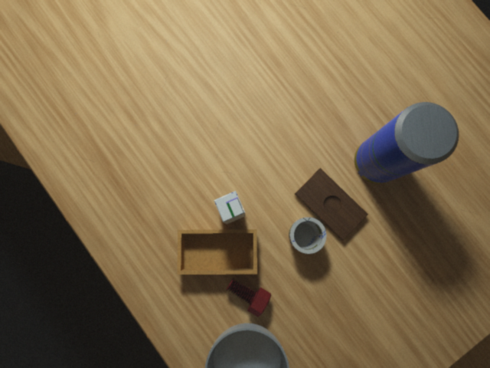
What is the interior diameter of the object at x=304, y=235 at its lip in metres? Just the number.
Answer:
0.030
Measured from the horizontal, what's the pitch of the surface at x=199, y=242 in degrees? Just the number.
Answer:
0
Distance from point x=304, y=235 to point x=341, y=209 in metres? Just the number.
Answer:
0.051
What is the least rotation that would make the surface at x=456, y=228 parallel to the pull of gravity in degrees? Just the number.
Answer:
90
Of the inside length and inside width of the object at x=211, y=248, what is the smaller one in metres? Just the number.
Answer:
0.039
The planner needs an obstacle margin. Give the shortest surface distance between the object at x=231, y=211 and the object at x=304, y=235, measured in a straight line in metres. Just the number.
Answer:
0.050
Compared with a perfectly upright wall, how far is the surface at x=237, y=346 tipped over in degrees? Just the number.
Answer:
90
